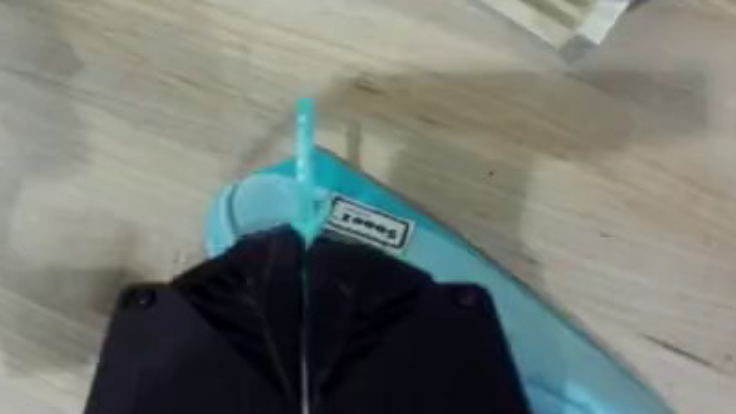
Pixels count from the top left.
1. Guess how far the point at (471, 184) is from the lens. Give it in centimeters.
around 30.4 cm
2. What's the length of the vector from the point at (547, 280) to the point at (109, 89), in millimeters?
around 219 mm
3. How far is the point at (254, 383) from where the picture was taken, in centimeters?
around 14.1 cm
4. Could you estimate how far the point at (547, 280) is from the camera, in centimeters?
around 30.5 cm
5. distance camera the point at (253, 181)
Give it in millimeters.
around 271 mm
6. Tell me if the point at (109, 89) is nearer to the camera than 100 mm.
no
